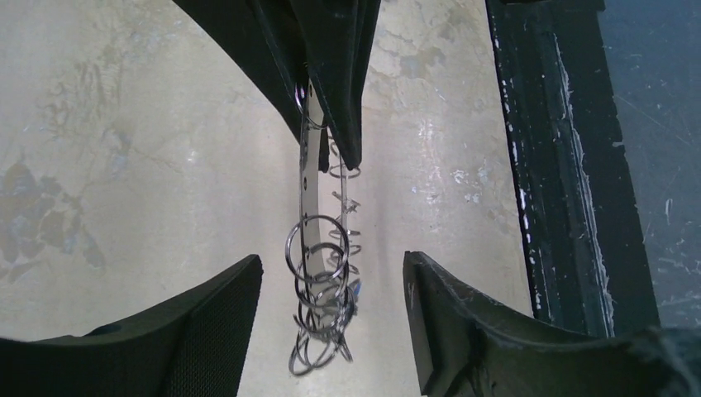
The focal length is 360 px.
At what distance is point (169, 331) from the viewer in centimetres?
7.3

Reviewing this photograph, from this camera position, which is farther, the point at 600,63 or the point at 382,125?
the point at 600,63

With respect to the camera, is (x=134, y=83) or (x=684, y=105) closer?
(x=134, y=83)

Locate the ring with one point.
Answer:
(320, 217)

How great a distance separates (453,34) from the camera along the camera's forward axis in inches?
14.03

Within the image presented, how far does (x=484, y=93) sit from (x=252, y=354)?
31.8 centimetres

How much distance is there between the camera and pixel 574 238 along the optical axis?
325 millimetres

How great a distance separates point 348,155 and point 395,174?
0.185 meters

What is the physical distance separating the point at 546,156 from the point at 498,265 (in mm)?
116

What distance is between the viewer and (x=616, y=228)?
12.88 inches

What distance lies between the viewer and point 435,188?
0.326 meters

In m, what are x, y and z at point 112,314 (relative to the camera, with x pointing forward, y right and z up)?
(0.283, -0.197, -0.091)

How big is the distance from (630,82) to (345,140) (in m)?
0.371

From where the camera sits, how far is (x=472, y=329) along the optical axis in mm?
78

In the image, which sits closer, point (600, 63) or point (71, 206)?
point (71, 206)

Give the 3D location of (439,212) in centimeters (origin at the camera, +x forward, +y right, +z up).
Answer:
(32.3, 7.6, -1.0)

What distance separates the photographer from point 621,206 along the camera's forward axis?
13.05 inches

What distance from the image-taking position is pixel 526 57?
1.164ft
